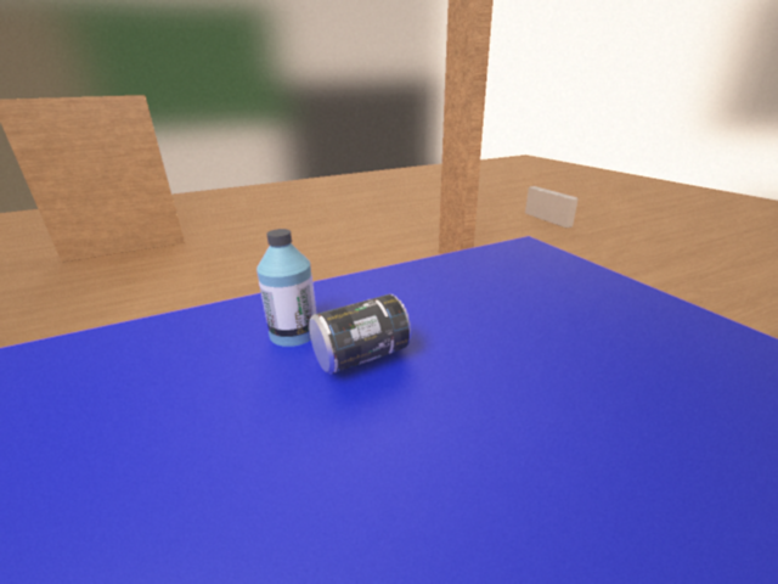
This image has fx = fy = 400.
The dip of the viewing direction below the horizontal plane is 27 degrees.
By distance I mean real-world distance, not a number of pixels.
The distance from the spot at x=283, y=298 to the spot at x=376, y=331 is 13.0 cm.
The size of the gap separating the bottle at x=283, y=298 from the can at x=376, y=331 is 3.0 cm.
